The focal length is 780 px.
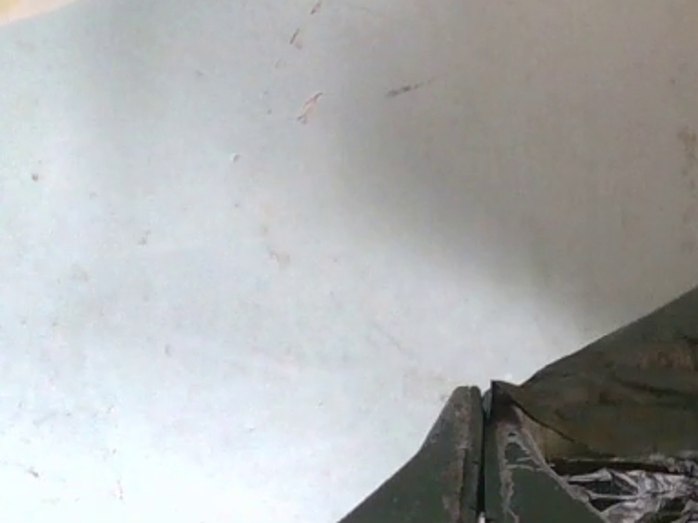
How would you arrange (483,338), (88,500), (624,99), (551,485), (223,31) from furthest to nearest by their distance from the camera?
(624,99), (483,338), (223,31), (88,500), (551,485)

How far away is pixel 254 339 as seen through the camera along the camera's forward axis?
22.4 centimetres

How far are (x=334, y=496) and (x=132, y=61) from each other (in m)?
0.130

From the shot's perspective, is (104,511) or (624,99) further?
(624,99)

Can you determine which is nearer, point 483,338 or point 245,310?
point 245,310

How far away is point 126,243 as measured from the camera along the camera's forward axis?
0.704 feet

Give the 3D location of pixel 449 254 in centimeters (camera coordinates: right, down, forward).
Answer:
(3.2, -0.2, 24.8)

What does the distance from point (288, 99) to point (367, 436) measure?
0.100 m

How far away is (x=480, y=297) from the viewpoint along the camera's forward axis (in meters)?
0.252

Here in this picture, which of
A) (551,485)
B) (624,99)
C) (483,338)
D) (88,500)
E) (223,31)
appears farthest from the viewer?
(624,99)

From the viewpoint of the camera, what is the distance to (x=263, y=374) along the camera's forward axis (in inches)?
8.81

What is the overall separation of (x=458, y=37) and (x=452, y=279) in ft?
0.258

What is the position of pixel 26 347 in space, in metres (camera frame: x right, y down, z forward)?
(-0.076, 0.021, 0.204)

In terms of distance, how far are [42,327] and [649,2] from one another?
236mm

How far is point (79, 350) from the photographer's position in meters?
0.208

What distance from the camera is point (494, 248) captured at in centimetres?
25.5

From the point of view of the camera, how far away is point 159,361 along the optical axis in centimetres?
21.4

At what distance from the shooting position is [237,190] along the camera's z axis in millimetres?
227

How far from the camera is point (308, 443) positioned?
0.226 meters

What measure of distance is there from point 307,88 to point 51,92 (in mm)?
66

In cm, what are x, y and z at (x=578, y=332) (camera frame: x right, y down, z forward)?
(8.0, 2.5, 26.5)

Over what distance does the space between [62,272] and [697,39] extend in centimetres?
24.4

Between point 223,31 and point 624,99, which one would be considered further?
point 624,99
